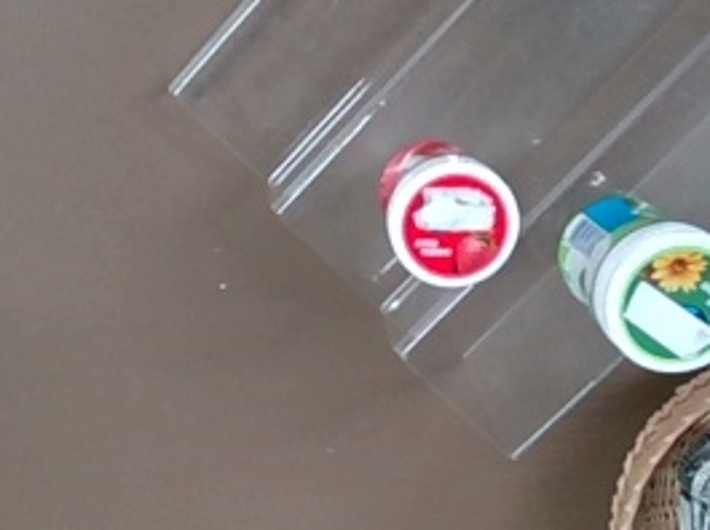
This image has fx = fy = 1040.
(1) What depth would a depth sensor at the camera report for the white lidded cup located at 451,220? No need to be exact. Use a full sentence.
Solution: The distance from the camera to the white lidded cup located at 451,220 is 434 millimetres.
